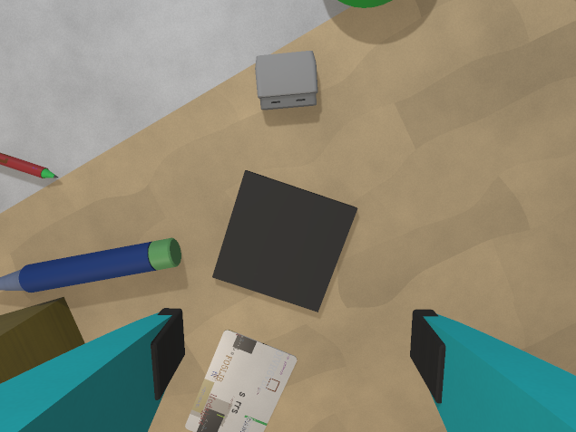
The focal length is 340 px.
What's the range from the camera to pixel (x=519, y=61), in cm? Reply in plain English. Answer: The camera depth at pixel (x=519, y=61) is 19.3 centimetres.
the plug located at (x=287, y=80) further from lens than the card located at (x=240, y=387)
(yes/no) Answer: no
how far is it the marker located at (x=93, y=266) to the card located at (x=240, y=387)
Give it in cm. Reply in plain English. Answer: The actual distance between the marker located at (x=93, y=266) and the card located at (x=240, y=387) is close to 12.7 centimetres.
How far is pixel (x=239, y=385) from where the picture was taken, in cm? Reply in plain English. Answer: The camera depth at pixel (x=239, y=385) is 23.9 centimetres.
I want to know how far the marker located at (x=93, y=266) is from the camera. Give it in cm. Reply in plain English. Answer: The marker located at (x=93, y=266) has a depth from the camera of 20.7 centimetres.
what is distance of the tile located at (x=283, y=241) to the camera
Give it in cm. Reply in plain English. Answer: The z-distance from the camera to the tile located at (x=283, y=241) is 21.3 centimetres.
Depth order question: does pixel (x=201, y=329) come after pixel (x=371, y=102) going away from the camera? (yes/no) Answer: yes
